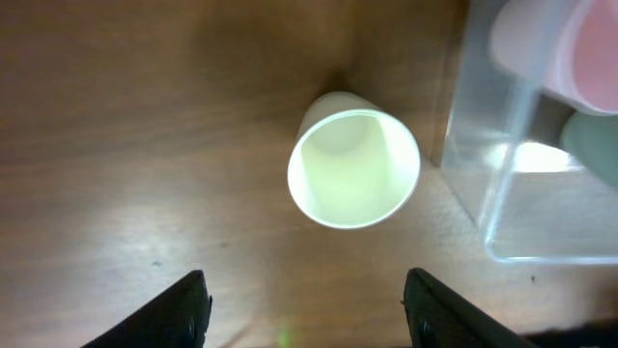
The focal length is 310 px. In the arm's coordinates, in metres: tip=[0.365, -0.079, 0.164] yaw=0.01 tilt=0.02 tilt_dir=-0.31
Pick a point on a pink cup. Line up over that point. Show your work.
Pink cup: at (580, 80)
Where the gripper would land: (305, 119)
Offset right in the image ~ 0.136 m
Offset up in the image ~ 0.047 m
Image right, in the arm's axes = (cos(yaw), sin(yaw)) = (cos(0.01), sin(0.01)) = (1.000, 0.010)
Image up, in the arm's axes = (-sin(yaw), cos(yaw)) = (-0.010, 1.000)
Move = offset right * image right + offset up * image up = 0.136 * (1.000, 0.010) + 0.047 * (-0.010, 1.000) = (0.136, 0.048) m
Goal = tip + move = (0.365, -0.079) + (0.136, 0.048) = (0.501, -0.031) m
Distance to move = sqrt(0.136**2 + 0.048**2) = 0.144 m
Lined up before moving (within 0.02 m)? 0.144 >= 0.02, so no
